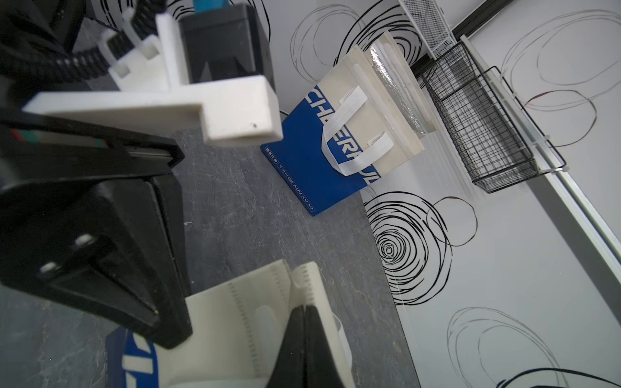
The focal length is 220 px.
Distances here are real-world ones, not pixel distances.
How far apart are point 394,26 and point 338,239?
0.53 metres

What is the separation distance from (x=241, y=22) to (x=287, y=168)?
40.7 cm

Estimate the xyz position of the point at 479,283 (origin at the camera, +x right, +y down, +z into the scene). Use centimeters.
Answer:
(42.3, 20.2, 52.2)

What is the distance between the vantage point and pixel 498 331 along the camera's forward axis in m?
0.49

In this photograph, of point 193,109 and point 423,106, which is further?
point 423,106

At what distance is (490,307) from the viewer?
0.50m

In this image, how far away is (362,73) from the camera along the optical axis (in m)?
0.35

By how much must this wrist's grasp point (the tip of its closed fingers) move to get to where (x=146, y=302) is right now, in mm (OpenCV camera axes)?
(-82, 2, 17)

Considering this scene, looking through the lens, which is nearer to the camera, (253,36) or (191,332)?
(253,36)

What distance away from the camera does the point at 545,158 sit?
0.43m

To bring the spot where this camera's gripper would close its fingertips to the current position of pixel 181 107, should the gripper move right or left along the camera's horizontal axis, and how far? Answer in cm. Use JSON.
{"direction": "left", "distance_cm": 4.8}

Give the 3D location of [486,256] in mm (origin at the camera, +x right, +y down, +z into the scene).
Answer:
(438, 141, 520)

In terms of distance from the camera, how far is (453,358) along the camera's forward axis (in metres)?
0.54

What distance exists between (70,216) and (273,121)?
0.291 ft

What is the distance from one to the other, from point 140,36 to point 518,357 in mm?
746

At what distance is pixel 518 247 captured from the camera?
481 mm

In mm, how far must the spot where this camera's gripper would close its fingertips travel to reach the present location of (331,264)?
422

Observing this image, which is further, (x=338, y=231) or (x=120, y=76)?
(x=338, y=231)

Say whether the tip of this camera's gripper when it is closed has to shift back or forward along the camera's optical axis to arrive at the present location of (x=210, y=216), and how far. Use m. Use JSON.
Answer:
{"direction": "forward", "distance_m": 0.264}

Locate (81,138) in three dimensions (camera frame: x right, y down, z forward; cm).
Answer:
(-9.0, -2.1, 8.7)

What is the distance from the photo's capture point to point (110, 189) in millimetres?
86

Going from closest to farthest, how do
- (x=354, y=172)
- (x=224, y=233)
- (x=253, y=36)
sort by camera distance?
(x=253, y=36) < (x=224, y=233) < (x=354, y=172)

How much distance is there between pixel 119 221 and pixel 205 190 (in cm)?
29.8

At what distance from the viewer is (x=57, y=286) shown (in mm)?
96

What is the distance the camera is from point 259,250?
0.39 m

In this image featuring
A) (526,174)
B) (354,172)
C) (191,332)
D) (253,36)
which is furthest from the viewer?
(526,174)

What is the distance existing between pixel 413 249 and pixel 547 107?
0.42 m
